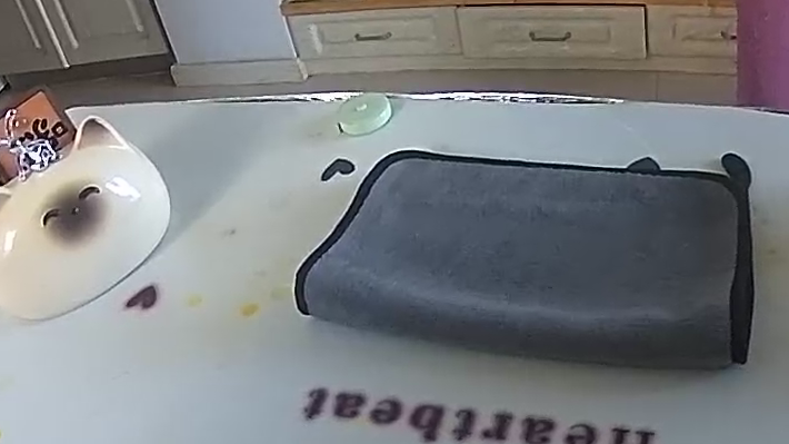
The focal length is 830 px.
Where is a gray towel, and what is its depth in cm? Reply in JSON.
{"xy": [545, 260], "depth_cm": 56.8}
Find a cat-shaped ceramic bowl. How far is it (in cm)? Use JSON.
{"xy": [69, 230], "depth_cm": 59.6}
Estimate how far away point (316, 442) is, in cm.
50.7
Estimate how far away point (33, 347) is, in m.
0.611
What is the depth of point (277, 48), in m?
2.303
